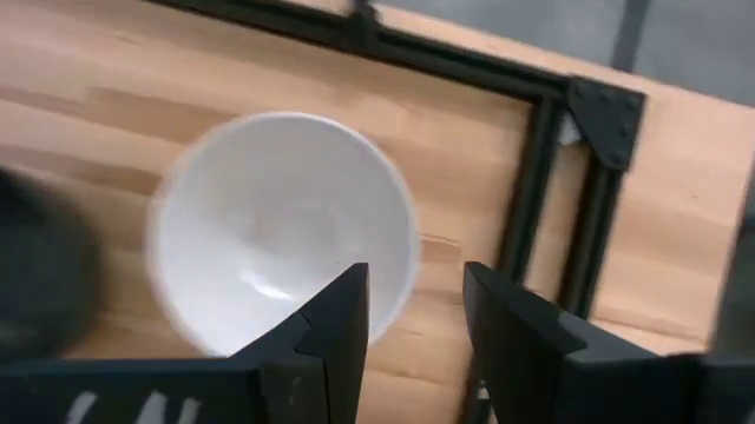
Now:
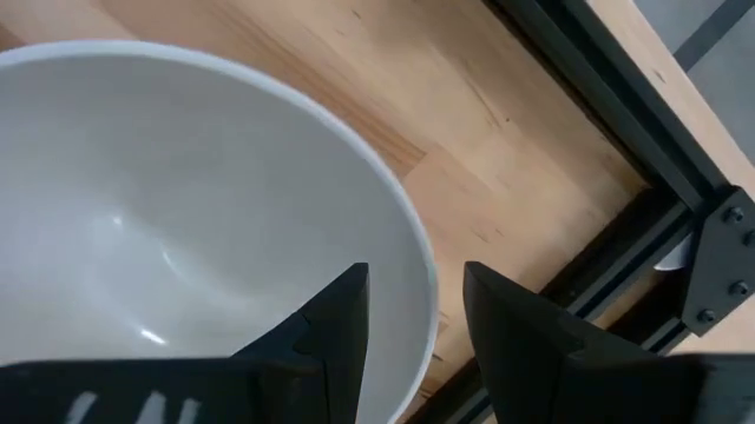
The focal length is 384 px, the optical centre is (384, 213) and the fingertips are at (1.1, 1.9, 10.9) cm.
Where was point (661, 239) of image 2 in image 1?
[552, 125]
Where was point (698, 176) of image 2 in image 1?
[548, 81]
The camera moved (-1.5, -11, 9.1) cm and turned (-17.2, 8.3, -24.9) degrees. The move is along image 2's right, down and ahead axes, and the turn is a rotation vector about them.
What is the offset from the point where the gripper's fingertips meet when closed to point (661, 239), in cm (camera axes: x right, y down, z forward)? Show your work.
Match in image 1: (552, 125)
Lens distortion: small
Without the rotation = (552, 125) rotated by (17.2, -8.3, 24.9) degrees = (549, 78)
Shift in y = 78 - 239 = -161 px
Pixels from centre = 78 - 213 = -135 px
Depth = (focal length × move down - pixels from centre × move ahead) / shift = (384 × (-11) - (-135) × 9.1) / (-161) = (-4224 - (-1228.5)) / (-161) = -2995.5 / (-161) = 18.6 cm
Right of the camera ≈ 13.6 cm
Down from the camera ≈ 1.3 cm
From the fingertips = (right, down, depth) - fingertips = (13.6, 1.3, 18.6) - (1.1, 1.9, 10.9) = (12.5, -0.6, 7.7) cm
Between the fingers? no
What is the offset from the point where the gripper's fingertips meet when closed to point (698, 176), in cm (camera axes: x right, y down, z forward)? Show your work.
Match in image 1: (548, 81)
Lens distortion: small
Without the rotation = (548, 81) rotated by (17.2, -8.3, 24.9) degrees = (570, 32)
Shift in y = 32 - 176 = -144 px
Pixels from centre = 32 - 213 = -181 px
Depth = (focal length × move down - pixels from centre × move ahead) / shift = (384 × (-11) - (-181) × 9.1) / (-144) = (-4224 - (-1647.1)) / (-144) = -2576.9 / (-144) = 17.9 cm
Right of the camera ≈ 14.9 cm
Down from the camera ≈ -1.8 cm
From the fingertips = (right, down, depth) - fingertips = (14.9, -1.8, 17.9) - (1.1, 1.9, 10.9) = (13.8, -3.7, 7.0) cm
Between the fingers? no
